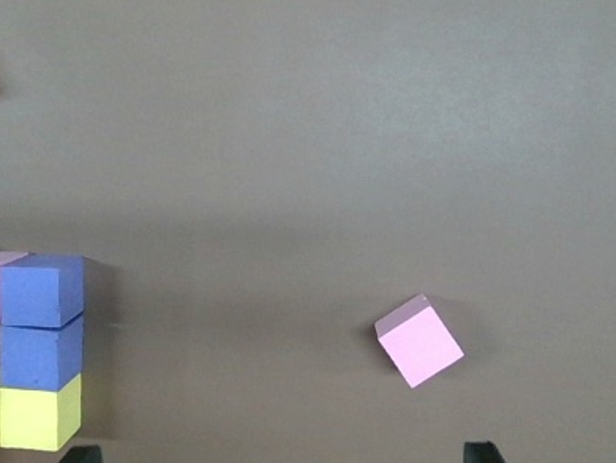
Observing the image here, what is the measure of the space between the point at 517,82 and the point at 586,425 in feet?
1.210

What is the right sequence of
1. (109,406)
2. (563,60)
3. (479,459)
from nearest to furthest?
(479,459), (563,60), (109,406)

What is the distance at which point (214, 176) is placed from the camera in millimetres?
629

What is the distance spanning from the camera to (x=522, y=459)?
0.650 metres

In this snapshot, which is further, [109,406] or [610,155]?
[109,406]

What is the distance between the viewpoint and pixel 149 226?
63.9 centimetres

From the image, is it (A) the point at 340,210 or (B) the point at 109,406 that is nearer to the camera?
(A) the point at 340,210

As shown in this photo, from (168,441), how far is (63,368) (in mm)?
140

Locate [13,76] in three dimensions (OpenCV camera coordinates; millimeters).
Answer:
(-300, -158, 627)

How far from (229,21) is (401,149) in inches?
8.42

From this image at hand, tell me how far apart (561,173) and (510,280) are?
0.120 m

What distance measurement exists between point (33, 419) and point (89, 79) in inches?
13.51

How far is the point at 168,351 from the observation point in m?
0.656

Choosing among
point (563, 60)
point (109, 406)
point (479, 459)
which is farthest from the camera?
point (109, 406)

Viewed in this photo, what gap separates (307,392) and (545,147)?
0.354 m

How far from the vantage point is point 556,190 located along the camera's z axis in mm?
612

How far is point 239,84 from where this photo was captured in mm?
616

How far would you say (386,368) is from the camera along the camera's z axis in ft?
2.117

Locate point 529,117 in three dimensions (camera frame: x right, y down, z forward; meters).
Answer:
(0.222, -0.114, 0.605)

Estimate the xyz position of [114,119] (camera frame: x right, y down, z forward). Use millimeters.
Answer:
(-197, -114, 627)

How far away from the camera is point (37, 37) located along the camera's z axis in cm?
62.1

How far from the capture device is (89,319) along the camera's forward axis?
2.151 feet

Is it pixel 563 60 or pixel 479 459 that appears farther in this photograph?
pixel 563 60
